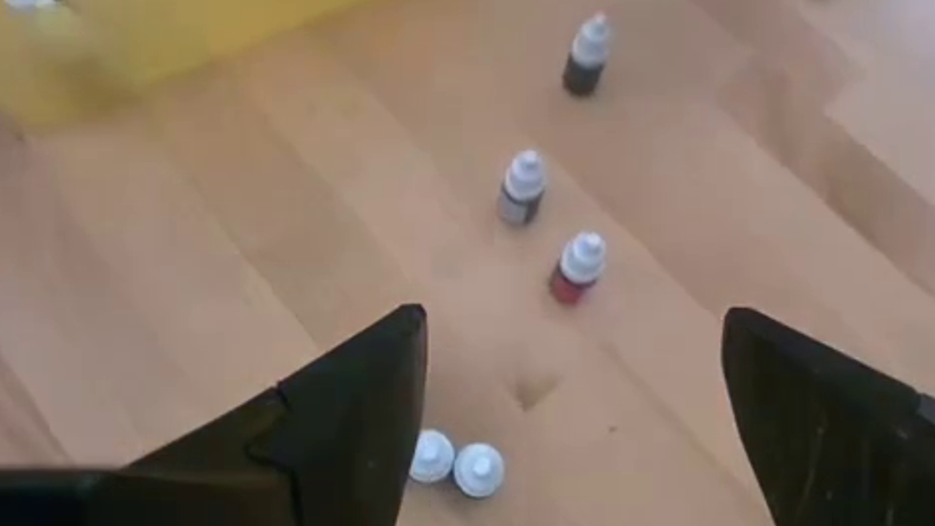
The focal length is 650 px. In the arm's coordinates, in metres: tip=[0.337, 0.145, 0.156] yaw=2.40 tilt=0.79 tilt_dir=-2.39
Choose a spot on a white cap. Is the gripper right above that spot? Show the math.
White cap: pixel (479, 461)
Spot straight below the gripper: (519, 436)
Gap right in the image ≈ -0.017 m
Gap up in the image ≈ -0.013 m
Image right, in the arm's axes = (cos(yaw), sin(yaw)) = (cos(2.40), sin(2.40)) = (-0.737, 0.675)
Image up, in the arm's axes = (-sin(yaw), cos(yaw)) = (-0.675, -0.737)
Move = gap right * image right + gap up * image up = -0.017 * (-0.737, 0.675) + (-0.013) * (-0.675, -0.737) = (0.021, -0.002) m
Goal = tip + move = (0.337, 0.145) + (0.021, -0.002) = (0.358, 0.143) m
Distance to move = sqrt(0.021^2 + (-0.002)^2) = 0.021 m
Lined up (within 0.02 m)? 0.021 >= 0.02, so no
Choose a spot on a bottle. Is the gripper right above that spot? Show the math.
Bottle: pixel (523, 179)
Spot straight below the gripper: (519, 436)
Gap right in the image ≈ -0.001 m
Gap up in the image ≈ 0.099 m
Image right, in the arm's axes = (cos(yaw), sin(yaw)) = (cos(2.40), sin(2.40)) = (-0.737, 0.675)
Image up, in the arm's axes = (-sin(yaw), cos(yaw)) = (-0.675, -0.737)
Move = gap right * image right + gap up * image up = -0.001 * (-0.737, 0.675) + 0.099 * (-0.675, -0.737) = (-0.066, -0.074) m
Goal = tip + move = (0.337, 0.145) + (-0.066, -0.074) = (0.271, 0.071) m
Distance to move = sqrt((-0.066)^2 + (-0.074)^2) = 0.099 m
Lined up (within 0.02 m)? 0.099 >= 0.02, so no
